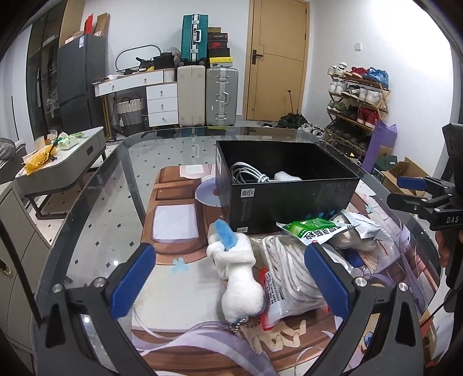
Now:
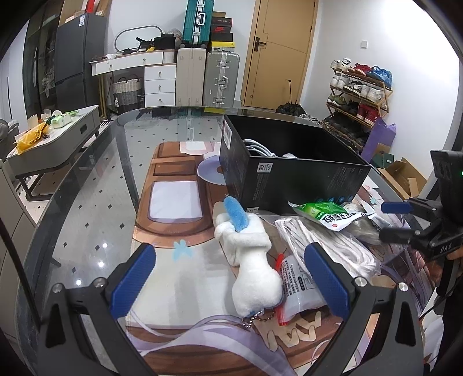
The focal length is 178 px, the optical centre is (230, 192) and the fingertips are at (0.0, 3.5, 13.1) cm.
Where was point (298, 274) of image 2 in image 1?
[280, 285]
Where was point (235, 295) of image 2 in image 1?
[223, 304]
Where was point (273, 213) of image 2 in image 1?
[262, 232]
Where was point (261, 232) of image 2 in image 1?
[247, 250]
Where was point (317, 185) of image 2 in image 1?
[304, 203]
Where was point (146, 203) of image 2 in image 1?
[149, 225]
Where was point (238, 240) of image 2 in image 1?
[224, 257]
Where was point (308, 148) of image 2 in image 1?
[300, 164]
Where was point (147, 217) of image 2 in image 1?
[150, 238]
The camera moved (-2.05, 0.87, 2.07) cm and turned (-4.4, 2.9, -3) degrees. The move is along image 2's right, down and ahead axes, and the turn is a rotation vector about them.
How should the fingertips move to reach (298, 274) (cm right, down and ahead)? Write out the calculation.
In image 1: (280, 285)
Lens distortion: too large to triangulate
Depth by eye ≈ 11.6 cm
Right of the camera ≈ 5.1 cm
Down from the camera ≈ 6.1 cm
Offset = (right, down, depth) − fingertips = (5.1, 6.1, 11.6) − (0.0, 3.5, 13.1) = (5.1, 2.6, -1.5) cm
Would closing now pinch that exact spot? no
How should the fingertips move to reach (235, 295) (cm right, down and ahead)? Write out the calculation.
In image 1: (223, 304)
Lens distortion: too large to triangulate
Depth by eye ≈ 11.1 cm
Right of the camera ≈ 0.3 cm
Down from the camera ≈ 7.3 cm
Offset = (right, down, depth) − fingertips = (0.3, 7.3, 11.1) − (0.0, 3.5, 13.1) = (0.3, 3.8, -2.0) cm
Would closing now pinch that exact spot? no
